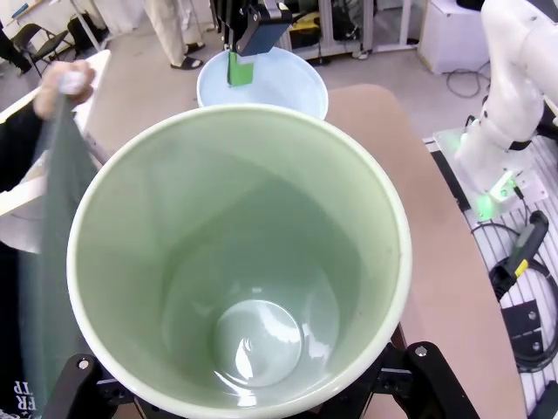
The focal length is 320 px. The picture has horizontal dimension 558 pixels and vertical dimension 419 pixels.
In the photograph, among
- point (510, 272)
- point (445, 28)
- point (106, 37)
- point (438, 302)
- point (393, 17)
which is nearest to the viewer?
point (438, 302)

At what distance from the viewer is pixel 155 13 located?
1.743m

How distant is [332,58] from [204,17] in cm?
146.0

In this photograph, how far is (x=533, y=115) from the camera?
38.1cm

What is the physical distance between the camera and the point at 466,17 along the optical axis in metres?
1.363

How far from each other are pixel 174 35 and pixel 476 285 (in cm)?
233.9

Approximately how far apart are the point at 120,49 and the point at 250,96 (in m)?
3.204

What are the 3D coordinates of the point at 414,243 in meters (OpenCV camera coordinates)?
(0.203, 0.038, 0.420)

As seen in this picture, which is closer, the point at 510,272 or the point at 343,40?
the point at 510,272

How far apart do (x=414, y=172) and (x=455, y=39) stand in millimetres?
1724

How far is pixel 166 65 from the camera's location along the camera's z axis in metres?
2.293

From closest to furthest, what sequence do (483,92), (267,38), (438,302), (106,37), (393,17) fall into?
(267,38), (438,302), (483,92), (393,17), (106,37)

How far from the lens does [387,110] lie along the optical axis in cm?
54.1

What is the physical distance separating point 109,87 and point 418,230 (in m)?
2.722

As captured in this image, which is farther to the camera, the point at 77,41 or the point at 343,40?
the point at 77,41

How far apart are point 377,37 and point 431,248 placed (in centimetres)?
216.0

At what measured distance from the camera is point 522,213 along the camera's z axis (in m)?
0.540

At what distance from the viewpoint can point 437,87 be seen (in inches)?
68.03

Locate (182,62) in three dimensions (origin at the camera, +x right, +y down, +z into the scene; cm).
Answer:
(-70.2, -120.0, 221.1)

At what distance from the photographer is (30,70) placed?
301.9 centimetres

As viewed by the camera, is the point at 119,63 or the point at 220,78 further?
the point at 119,63

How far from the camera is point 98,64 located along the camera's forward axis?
85.1cm

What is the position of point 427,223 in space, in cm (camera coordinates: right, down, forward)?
(22.9, 1.0, 43.0)
